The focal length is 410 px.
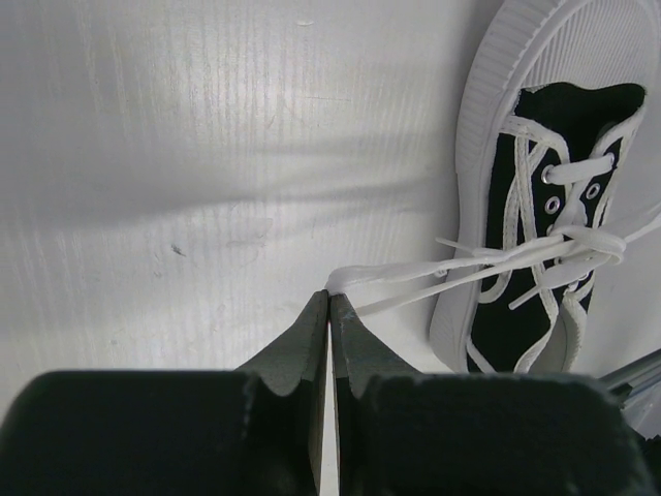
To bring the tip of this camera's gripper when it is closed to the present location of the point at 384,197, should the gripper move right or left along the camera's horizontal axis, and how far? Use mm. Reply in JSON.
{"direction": "right", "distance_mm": 29}

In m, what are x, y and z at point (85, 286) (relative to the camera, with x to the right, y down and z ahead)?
(-0.100, 0.013, 0.161)

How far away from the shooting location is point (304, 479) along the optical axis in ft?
0.22

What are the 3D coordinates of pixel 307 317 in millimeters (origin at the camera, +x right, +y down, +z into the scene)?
(-8, 18, 115)

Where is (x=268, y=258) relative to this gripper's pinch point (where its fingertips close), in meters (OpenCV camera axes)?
(-0.030, -0.015, 0.048)

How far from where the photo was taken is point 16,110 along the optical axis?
0.411 feet

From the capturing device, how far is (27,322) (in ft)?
0.51

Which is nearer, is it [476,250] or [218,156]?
[218,156]

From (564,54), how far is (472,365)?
0.595ft

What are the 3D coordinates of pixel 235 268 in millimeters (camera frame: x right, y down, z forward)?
(-46, 6, 191)

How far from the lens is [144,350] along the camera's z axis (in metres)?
0.19

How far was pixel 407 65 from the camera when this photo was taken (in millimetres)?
184

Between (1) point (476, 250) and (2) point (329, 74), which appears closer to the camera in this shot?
(2) point (329, 74)

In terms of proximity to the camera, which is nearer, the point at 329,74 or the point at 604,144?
the point at 329,74

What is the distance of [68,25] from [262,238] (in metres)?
0.10

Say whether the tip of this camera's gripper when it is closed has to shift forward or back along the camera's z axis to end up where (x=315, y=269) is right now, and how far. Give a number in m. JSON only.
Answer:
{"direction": "forward", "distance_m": 0.066}

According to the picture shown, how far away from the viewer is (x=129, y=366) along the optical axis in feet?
0.62

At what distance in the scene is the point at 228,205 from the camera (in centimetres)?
17.4

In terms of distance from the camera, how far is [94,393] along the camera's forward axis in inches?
1.28

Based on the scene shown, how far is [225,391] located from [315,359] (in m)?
0.06

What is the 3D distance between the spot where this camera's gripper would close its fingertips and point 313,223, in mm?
61

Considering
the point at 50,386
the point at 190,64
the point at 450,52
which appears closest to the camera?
the point at 50,386

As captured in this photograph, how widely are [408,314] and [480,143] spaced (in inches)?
4.84

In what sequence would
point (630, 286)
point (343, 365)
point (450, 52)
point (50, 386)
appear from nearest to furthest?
point (50, 386)
point (343, 365)
point (450, 52)
point (630, 286)

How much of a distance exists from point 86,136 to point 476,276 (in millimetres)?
185

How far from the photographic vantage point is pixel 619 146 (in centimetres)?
21.5

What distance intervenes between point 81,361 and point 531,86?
0.23m
